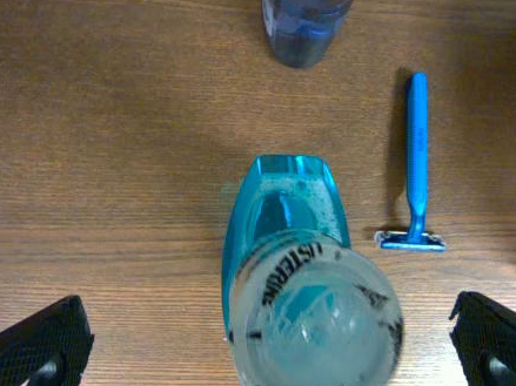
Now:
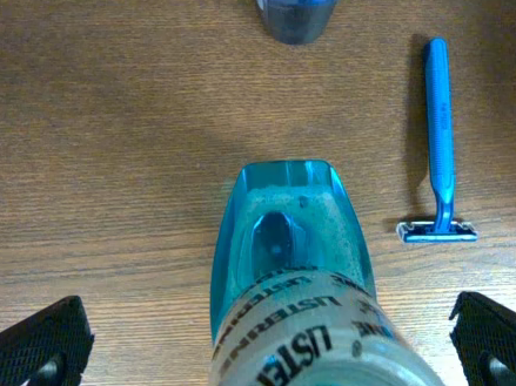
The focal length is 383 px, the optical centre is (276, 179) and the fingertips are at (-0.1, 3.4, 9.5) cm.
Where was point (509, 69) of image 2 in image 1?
[479, 104]
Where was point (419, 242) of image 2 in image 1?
[393, 249]
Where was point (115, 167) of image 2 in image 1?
[127, 162]
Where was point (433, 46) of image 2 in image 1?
[415, 79]
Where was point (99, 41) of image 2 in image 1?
[123, 50]
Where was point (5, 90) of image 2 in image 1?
[33, 87]
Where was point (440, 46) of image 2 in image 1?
[421, 79]
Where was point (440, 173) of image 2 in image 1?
[415, 188]
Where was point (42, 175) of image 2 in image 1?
[60, 165]
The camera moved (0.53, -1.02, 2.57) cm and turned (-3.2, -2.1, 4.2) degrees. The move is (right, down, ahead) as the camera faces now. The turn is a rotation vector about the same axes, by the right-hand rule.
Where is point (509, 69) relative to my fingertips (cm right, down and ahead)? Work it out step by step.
In image 1: (479, 104)
Lens distortion: small
Without the rotation = (479, 104) rotated by (3.2, 2.1, -4.2) degrees = (493, 64)
Shift in x = 493 - 509 = -16 px
Pixels from centre = 493 - 276 = 217 px
Depth = (focal length * move right - pixels from centre * move ahead) / shift = (383 * 0.53 - 217 * 2.57) / (-16) = (202.99 - 557.69) / (-16) = -354.7 / (-16) = 22.2 cm
Right of the camera ≈ 13.7 cm
Down from the camera ≈ -6.5 cm
Offset = (right, down, depth) - fingertips = (13.7, -6.5, 22.2) - (-0.1, 3.4, 9.5) = (13.8, -9.9, 12.7) cm
Between the fingers? no
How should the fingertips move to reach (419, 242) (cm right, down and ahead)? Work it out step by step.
In image 1: (393, 249)
Lens distortion: small
Without the rotation = (393, 249) rotated by (3.2, 2.1, -4.2) degrees = (412, 219)
Shift in y = 219 - 242 = -23 px
Pixels from centre = 219 - 179 = 40 px
Depth = (focal length * move down - pixels from centre * move ahead) / shift = (383 * (-1.02) - 40 * 2.57) / (-23) = (-390.66 - 102.8) / (-23) = -493.46 / (-23) = 21.5 cm
Right of the camera = (x - centre x) * depth / focal length = (419 - 276) * 21.5 / 383 = 8.0 cm
Down from the camera = (y - centre y) * depth / focal length = (242 - 179) * 21.5 / 383 = 3.5 cm
Offset = (right, down, depth) - fingertips = (8.0, 3.5, 21.5) - (-0.1, 3.4, 9.5) = (8.1, 0.1, 12.0) cm
Between the fingers? no
